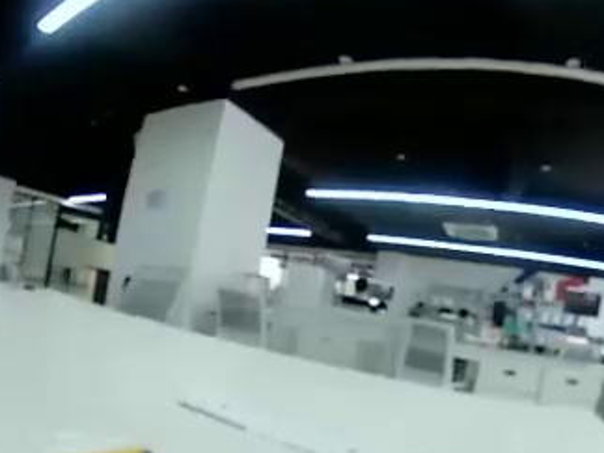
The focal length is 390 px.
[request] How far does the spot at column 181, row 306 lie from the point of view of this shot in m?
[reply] 2.85 metres.
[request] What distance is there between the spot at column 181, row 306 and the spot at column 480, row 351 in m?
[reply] 2.14 metres.
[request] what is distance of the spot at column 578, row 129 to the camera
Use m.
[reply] 2.88 metres.
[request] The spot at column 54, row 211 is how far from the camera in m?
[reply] 4.77 metres.
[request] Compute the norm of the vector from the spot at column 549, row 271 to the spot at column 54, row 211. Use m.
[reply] 6.83 metres.
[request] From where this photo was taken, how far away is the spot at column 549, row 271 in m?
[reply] 4.47 metres.
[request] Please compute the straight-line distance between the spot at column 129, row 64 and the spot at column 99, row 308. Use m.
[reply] 2.39 metres.
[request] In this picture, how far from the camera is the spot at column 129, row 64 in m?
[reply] 2.85 metres.
